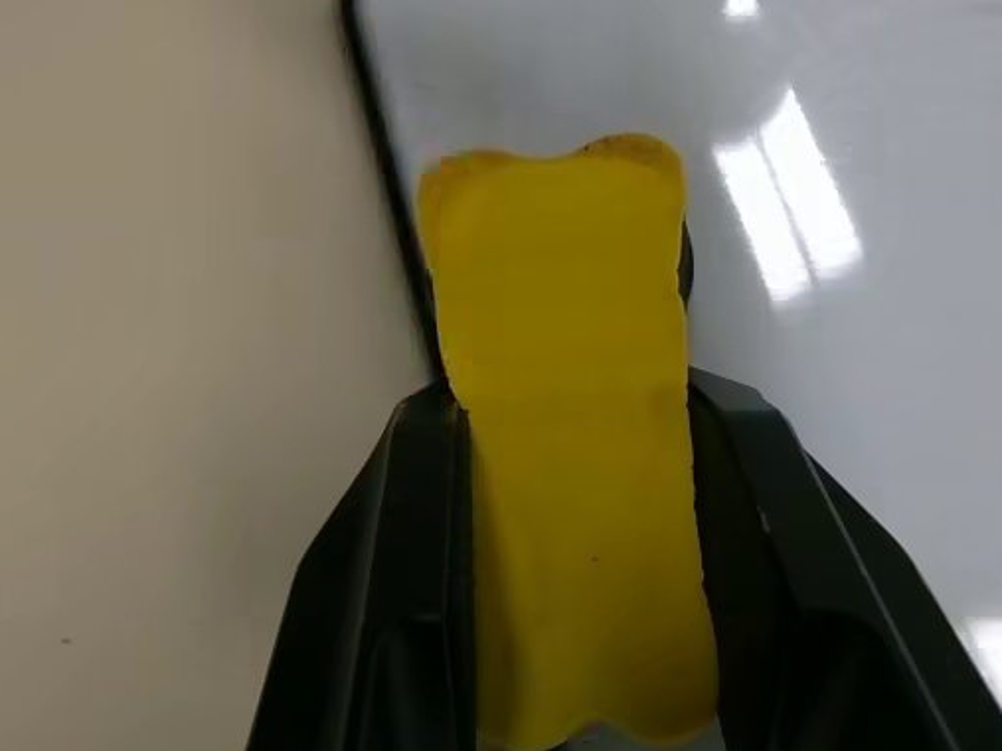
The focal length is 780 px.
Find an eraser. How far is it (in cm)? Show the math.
Position in the image: (562, 354)
Endpoints: (548, 158), (589, 723)
Apparent span = √((589 − 548)² + (723 − 158)²) = 566 px
Actual span ≈ 6.2 cm
Distance = focal length × actual span ÷ apparent span = 780 × 6.2 ÷ 566 = 8.5 cm
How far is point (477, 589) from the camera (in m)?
0.080
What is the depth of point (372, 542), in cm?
6.7
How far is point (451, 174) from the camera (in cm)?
9.4
